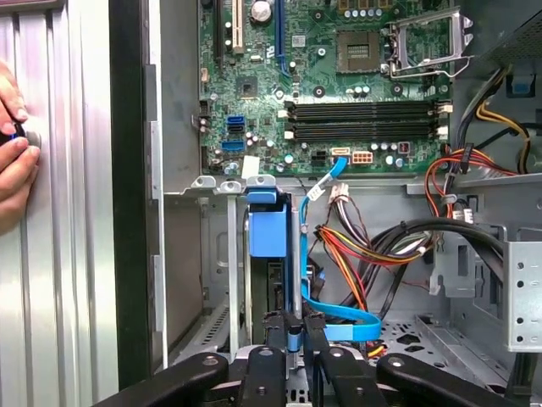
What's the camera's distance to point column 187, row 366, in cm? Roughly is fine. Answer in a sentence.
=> In this image, the depth of point column 187, row 366 is roughly 10 cm.
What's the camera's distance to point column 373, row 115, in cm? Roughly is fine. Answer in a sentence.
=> In this image, the depth of point column 373, row 115 is roughly 32 cm.
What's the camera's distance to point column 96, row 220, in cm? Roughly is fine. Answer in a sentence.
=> In this image, the depth of point column 96, row 220 is roughly 37 cm.
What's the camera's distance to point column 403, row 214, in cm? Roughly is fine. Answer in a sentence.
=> In this image, the depth of point column 403, row 214 is roughly 34 cm.
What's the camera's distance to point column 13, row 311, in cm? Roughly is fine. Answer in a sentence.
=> In this image, the depth of point column 13, row 311 is roughly 38 cm.
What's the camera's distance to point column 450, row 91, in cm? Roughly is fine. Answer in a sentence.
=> In this image, the depth of point column 450, row 91 is roughly 32 cm.
